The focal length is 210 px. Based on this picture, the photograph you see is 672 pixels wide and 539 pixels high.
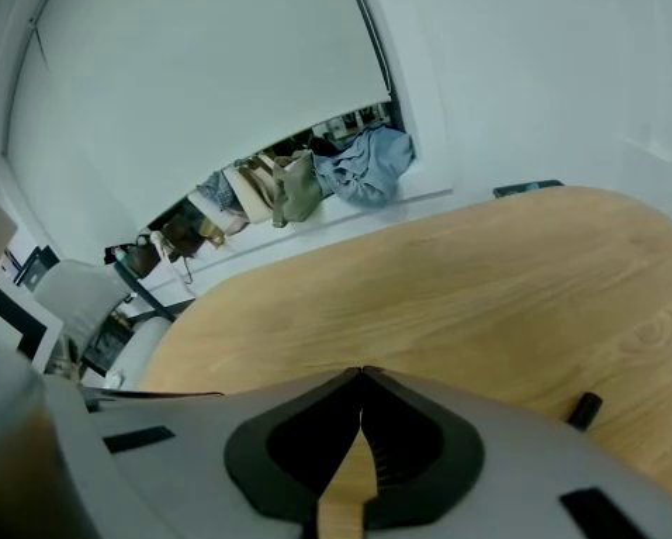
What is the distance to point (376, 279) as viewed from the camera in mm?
279

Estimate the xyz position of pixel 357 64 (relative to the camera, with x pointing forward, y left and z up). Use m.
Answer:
(0.596, -0.058, 0.760)

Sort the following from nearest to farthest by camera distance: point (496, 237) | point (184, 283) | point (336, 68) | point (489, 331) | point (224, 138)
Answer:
1. point (489, 331)
2. point (496, 237)
3. point (336, 68)
4. point (224, 138)
5. point (184, 283)

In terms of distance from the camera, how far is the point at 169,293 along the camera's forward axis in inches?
52.19

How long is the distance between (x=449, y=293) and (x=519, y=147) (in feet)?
2.46

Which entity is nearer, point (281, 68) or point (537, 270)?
point (537, 270)

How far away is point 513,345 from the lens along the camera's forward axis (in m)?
0.15

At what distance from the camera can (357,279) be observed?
0.960 feet

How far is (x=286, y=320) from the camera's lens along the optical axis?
29.0 cm

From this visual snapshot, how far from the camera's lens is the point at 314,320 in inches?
10.68

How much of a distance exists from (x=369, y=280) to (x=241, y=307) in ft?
0.74

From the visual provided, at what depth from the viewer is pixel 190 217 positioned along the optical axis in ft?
3.65

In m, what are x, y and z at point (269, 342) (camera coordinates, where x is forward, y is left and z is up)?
(0.273, 0.089, -0.096)

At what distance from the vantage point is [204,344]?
1.067 feet

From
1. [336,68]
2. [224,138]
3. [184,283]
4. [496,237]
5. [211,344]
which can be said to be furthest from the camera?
[184,283]

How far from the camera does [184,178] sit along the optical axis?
3.144ft

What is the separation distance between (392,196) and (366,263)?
0.46 metres

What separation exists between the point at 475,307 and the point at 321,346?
177mm

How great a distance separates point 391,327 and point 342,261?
146 millimetres

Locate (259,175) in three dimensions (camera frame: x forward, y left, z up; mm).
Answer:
(827, 325, 387)

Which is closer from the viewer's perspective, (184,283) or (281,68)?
(281,68)

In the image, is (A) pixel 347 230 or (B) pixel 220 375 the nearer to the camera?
(B) pixel 220 375
